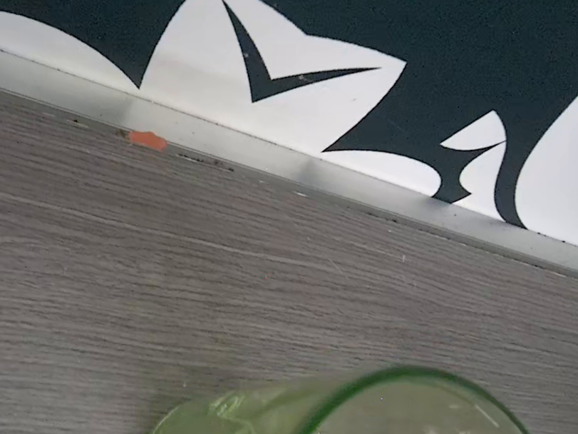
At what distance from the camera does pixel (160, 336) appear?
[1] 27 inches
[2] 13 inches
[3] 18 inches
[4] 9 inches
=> [4]
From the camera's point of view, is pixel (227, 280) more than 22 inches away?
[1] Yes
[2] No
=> [2]
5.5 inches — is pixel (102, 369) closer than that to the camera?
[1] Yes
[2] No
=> [2]
